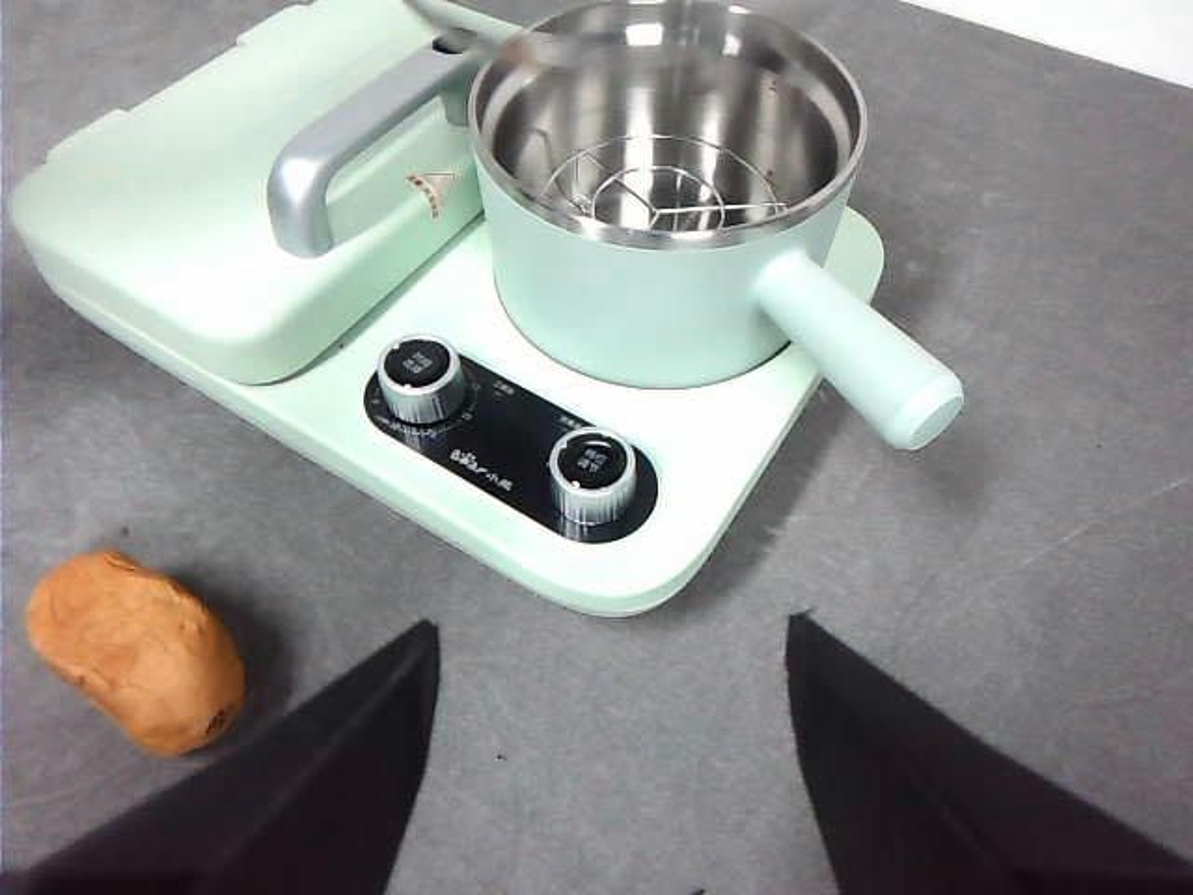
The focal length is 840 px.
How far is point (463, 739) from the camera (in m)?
0.329
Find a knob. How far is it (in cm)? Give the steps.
Position in the image: (593, 467)
Opposite edges: (591, 427), (591, 523)
Apparent size = 523 - 427 = 96 px
Actual size ≈ 3.7 cm
Distance = focal length · actual size / apparent size = 840 · 3.7 / 96 = 32.4 cm
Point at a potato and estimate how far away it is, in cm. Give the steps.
Position in the image: (122, 633)
Opposite edges: (52, 570), (228, 726)
Apparent size = √((228 - 52)² + (726 - 570)²) = 235 px
Actual size ≈ 9.0 cm
Distance = focal length · actual size / apparent size = 840 · 9.0 / 235 = 32.2 cm
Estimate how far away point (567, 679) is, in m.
0.343
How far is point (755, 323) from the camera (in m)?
0.338
